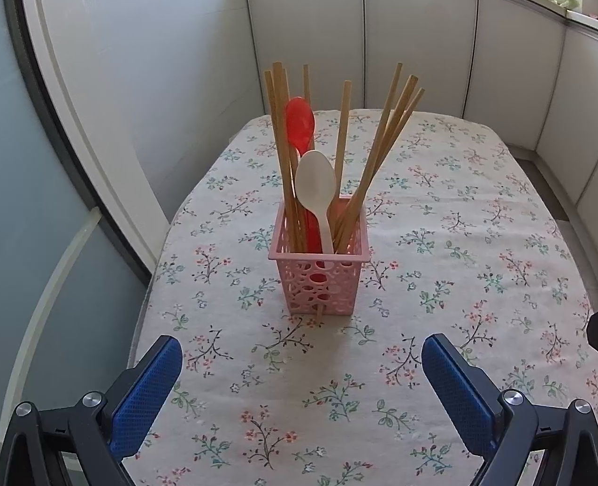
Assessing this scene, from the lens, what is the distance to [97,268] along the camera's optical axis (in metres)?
0.265

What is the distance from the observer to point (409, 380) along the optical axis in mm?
240

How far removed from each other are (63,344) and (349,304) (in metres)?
0.298

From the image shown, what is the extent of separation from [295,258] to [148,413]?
16.1 cm

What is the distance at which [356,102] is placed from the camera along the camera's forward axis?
100.5 cm

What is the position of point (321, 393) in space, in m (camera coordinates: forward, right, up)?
(0.242, 0.020, -0.139)

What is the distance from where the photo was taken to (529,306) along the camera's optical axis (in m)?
0.268

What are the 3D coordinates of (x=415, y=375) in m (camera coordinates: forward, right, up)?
(0.242, 0.112, -0.127)

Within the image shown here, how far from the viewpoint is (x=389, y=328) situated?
0.279 m

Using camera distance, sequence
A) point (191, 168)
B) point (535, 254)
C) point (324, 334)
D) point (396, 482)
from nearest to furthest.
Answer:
point (396, 482) → point (324, 334) → point (535, 254) → point (191, 168)

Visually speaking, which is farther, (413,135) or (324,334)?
(413,135)

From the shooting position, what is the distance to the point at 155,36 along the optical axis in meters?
0.411

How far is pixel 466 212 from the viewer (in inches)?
15.05

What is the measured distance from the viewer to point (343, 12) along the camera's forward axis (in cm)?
74.4

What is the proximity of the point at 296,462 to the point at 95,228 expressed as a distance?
307mm

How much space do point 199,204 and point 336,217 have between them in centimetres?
23.6

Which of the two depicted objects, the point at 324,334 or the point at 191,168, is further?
the point at 191,168

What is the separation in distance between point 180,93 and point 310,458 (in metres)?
0.681

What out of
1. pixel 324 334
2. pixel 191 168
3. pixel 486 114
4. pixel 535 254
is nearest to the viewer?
pixel 324 334

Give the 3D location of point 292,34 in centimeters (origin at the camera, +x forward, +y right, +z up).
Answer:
(83.6, -2.7, 74.3)

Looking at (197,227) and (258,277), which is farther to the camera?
(197,227)

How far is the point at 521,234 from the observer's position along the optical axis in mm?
337

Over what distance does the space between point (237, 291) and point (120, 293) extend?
152mm
